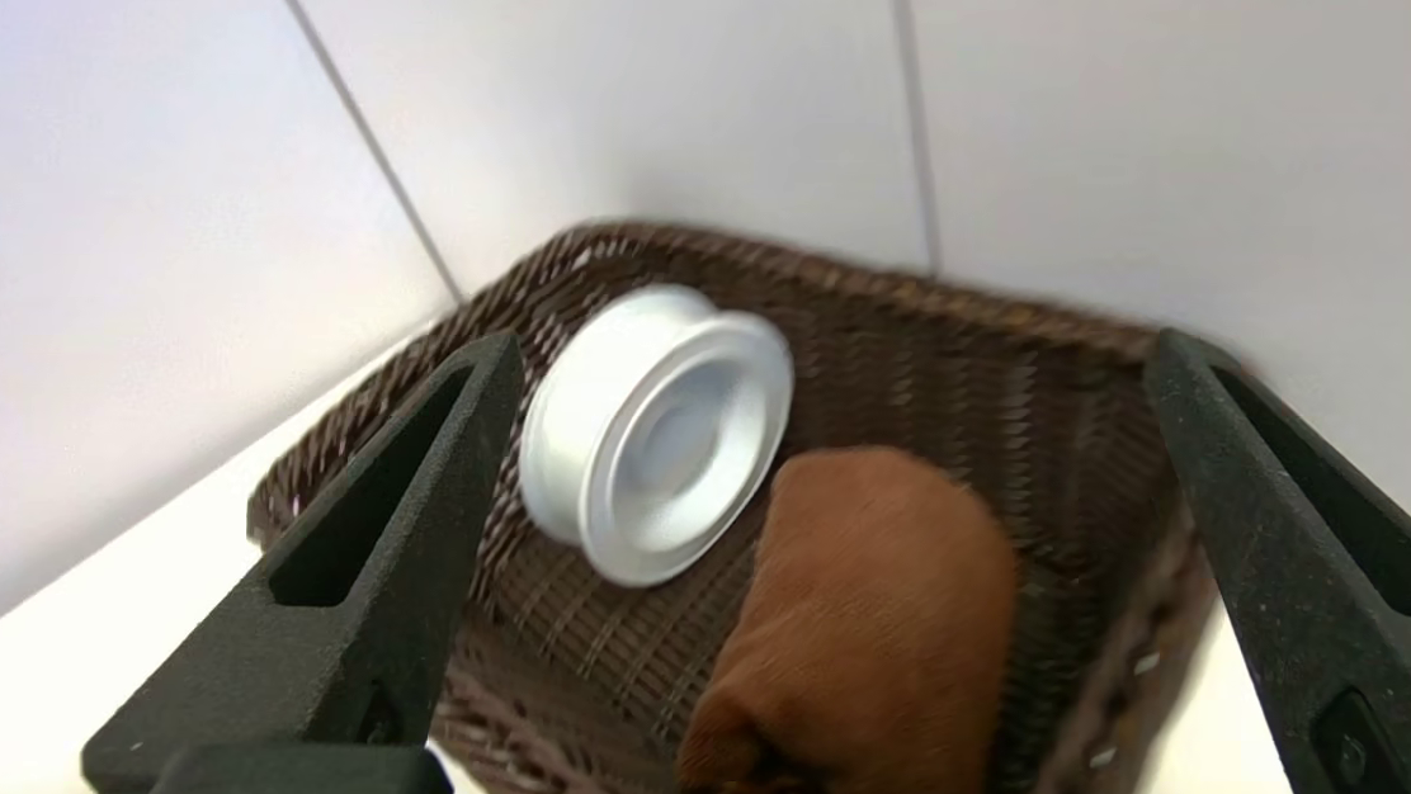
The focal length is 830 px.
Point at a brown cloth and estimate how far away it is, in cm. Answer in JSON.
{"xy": [852, 698], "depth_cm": 20.5}
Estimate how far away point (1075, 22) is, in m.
0.204
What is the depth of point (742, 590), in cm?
31.7
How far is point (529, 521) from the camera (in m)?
0.370
